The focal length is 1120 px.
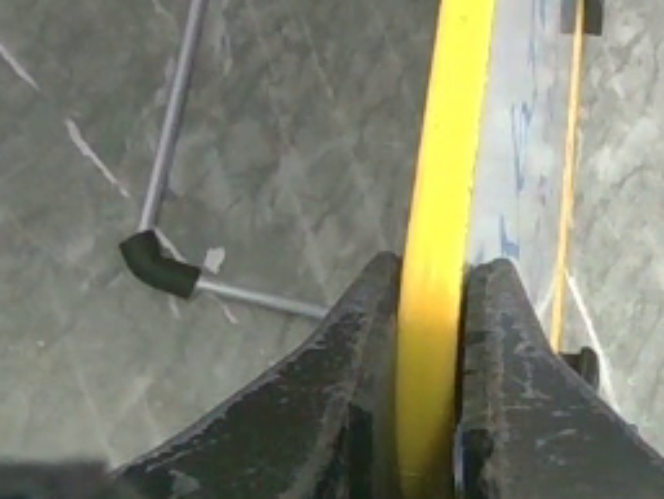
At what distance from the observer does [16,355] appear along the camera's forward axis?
335mm

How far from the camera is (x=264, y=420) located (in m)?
0.093

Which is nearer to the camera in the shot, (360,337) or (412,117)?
(360,337)

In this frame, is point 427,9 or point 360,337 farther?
point 427,9

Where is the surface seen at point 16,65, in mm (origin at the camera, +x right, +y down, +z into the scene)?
(-95, -57, 355)

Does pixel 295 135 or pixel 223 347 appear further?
pixel 295 135

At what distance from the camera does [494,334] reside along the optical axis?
0.364 feet

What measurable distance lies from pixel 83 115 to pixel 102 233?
0.038m

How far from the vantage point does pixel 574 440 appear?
0.085 metres

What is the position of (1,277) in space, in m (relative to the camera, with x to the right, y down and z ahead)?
(-0.093, 0.007, 0.337)

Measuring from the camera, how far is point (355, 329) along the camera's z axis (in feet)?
0.372

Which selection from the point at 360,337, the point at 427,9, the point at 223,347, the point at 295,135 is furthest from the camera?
the point at 427,9

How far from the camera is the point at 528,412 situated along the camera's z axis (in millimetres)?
92

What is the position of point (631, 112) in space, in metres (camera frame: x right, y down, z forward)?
(0.134, -0.061, 0.483)

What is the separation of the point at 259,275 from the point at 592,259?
0.488 ft

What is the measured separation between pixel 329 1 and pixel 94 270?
0.138m

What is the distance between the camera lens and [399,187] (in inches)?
16.23

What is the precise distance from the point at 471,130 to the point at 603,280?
13.49 inches

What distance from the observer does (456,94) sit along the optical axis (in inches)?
4.86

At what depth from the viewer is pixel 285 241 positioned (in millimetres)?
385

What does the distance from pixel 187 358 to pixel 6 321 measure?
0.055 meters

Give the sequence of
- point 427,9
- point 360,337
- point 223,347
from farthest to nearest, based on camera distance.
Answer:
point 427,9
point 223,347
point 360,337

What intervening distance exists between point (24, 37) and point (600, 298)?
238mm
